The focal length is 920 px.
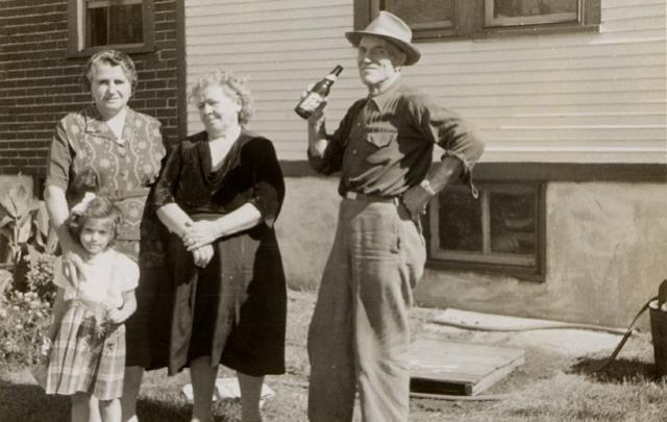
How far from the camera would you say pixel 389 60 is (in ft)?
14.0

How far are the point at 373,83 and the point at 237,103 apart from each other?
0.64 meters

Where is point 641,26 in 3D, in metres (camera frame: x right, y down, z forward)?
(2.45, -1.47, 7.33)

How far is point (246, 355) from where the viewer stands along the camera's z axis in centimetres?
432

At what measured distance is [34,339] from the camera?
20.5ft

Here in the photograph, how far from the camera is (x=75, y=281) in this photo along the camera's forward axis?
4.09 m

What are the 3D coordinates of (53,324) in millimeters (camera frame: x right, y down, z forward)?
(-1255, 510, 4133)

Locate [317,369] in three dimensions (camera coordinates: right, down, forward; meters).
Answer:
(-0.08, 0.76, 4.42)

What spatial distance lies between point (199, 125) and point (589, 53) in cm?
405

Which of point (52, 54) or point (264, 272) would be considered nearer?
point (264, 272)

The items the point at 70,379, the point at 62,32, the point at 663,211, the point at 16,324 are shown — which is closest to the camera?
the point at 70,379

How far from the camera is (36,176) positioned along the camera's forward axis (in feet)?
34.2

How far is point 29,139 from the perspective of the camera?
34.5 ft

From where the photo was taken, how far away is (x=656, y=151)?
24.2 feet

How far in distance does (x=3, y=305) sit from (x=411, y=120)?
3.64m

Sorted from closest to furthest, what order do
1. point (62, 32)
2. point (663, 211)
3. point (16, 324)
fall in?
1. point (16, 324)
2. point (663, 211)
3. point (62, 32)

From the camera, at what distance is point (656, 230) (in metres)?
7.46

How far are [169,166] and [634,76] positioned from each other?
4.49 m

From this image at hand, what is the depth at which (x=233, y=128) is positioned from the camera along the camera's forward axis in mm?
4324

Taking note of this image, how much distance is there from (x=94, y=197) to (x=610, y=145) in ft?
15.7

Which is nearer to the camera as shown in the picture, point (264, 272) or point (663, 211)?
point (264, 272)

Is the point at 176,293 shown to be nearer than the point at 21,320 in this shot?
Yes

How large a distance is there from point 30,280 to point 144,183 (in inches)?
111
